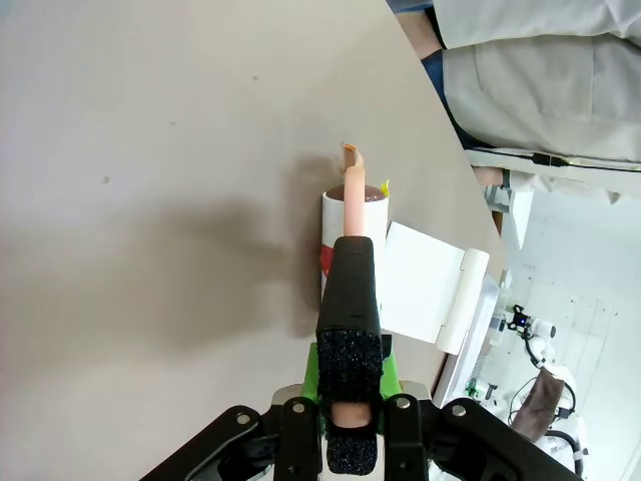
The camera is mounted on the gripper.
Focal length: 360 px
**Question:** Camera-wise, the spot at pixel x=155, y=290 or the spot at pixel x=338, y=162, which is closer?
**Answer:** the spot at pixel x=155, y=290

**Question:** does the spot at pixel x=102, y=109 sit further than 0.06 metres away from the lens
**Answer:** yep

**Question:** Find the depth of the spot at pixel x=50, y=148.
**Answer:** roughly 0.11 metres

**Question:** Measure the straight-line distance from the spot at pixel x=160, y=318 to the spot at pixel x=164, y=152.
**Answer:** roughly 0.08 metres

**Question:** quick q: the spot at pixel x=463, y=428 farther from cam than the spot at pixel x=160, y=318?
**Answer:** nope

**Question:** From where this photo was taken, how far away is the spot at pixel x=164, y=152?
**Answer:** roughly 0.16 metres

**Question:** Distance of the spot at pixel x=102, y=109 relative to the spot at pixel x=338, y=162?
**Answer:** roughly 0.17 metres

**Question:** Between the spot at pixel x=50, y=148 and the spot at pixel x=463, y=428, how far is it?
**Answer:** roughly 0.17 metres

